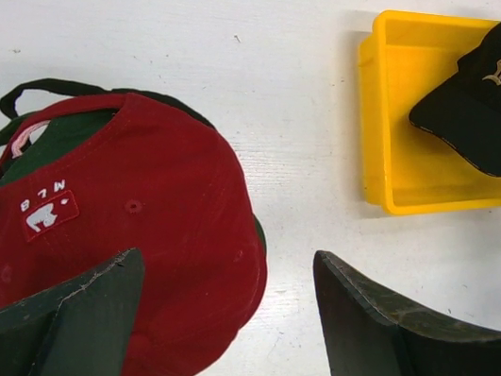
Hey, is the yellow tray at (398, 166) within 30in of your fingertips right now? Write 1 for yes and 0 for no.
1
